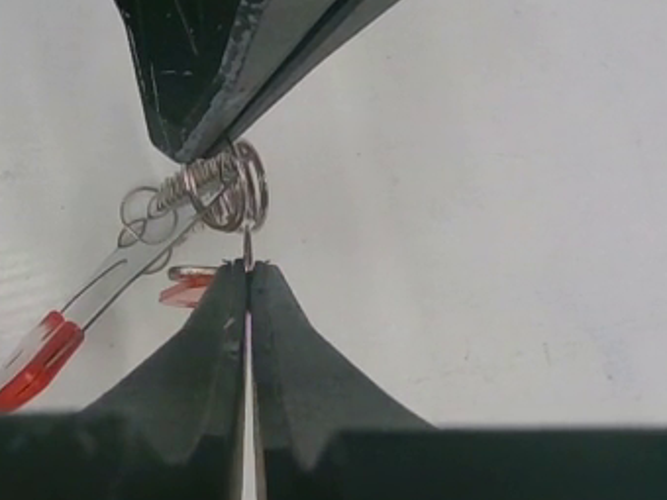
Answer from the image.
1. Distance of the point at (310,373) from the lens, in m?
Depth: 0.093 m.
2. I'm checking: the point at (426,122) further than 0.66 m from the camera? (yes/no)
no
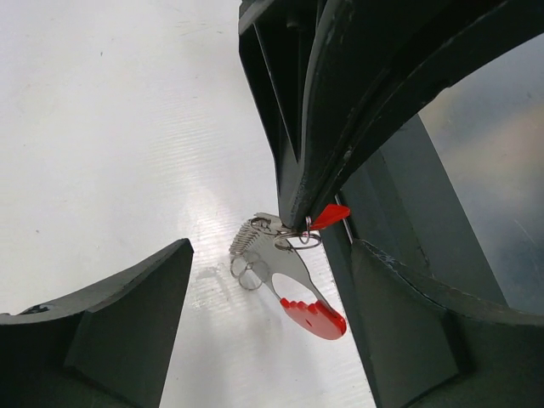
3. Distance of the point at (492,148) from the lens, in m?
Depth: 0.405 m.
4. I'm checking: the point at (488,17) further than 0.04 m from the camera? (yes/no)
yes
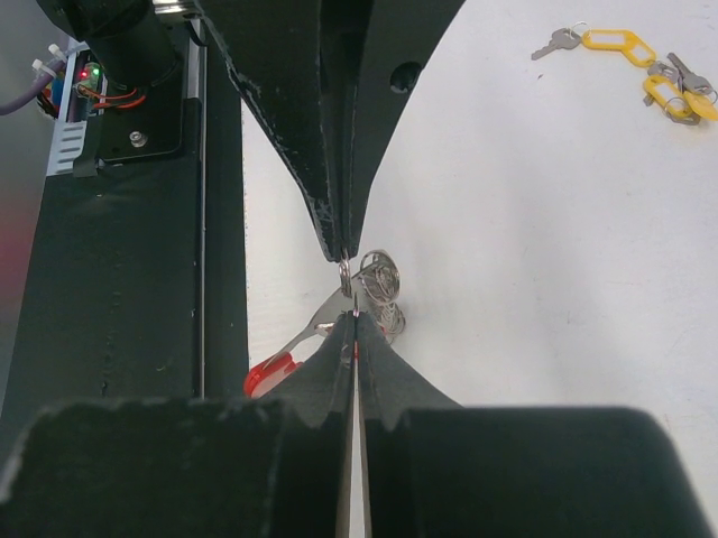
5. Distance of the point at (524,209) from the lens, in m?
Depth: 0.340 m.
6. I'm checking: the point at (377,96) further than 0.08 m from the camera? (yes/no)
yes
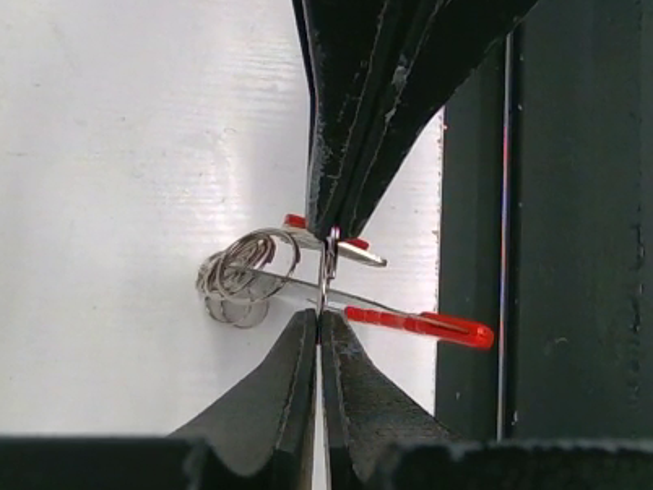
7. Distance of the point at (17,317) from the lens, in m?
Depth: 0.286 m.
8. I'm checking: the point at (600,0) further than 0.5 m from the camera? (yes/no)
no
